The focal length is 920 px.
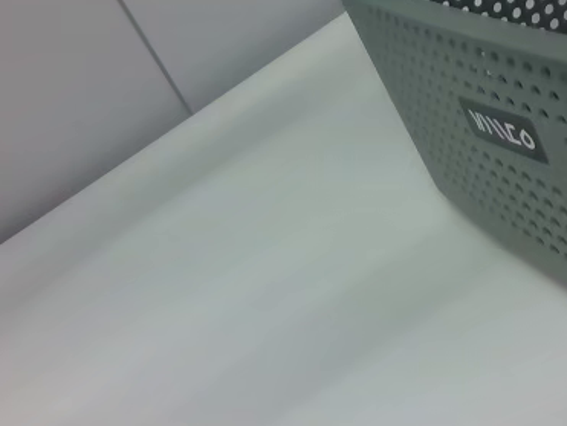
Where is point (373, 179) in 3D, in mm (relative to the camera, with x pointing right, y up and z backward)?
(60, 22, -610)

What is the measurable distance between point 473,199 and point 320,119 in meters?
0.253

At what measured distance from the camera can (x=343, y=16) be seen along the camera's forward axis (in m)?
0.862

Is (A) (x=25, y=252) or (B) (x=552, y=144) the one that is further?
(A) (x=25, y=252)

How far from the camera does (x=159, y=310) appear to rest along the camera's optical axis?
2.005 ft

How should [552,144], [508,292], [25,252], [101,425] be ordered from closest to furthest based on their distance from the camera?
[552,144]
[508,292]
[101,425]
[25,252]

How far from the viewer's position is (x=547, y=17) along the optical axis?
0.577 meters

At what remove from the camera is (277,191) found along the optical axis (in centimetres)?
66.0

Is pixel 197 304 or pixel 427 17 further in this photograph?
pixel 197 304

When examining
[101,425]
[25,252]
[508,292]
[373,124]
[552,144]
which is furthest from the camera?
[25,252]

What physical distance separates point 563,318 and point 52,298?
403 mm

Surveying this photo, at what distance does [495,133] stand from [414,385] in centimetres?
13.1

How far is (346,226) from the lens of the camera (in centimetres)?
58.2

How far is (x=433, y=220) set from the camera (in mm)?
541

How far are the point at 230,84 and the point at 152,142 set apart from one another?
9.4 centimetres

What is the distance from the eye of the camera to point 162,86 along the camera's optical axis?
0.840 m

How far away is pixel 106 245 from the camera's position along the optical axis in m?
0.723

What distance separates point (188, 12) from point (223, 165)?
0.171 m

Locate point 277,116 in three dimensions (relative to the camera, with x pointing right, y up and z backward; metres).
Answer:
(-0.005, 0.079, -0.757)

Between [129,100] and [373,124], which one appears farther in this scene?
[129,100]

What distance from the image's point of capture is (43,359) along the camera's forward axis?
0.636 meters

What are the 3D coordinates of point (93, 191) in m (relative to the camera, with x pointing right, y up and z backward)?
(-0.165, 0.019, -0.817)

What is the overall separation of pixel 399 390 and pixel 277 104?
37.9 centimetres
